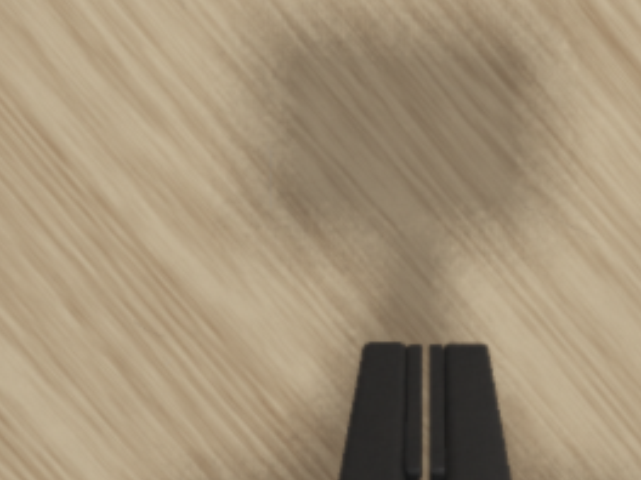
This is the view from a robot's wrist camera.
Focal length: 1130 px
From where the picture was taken, the surface at (81, 313) is about 25.9 cm away.
Looking through the camera, the surface at (129, 132) is about 25.1 cm away.
The distance between the lens and the surface at (161, 345) is 25.9 cm.
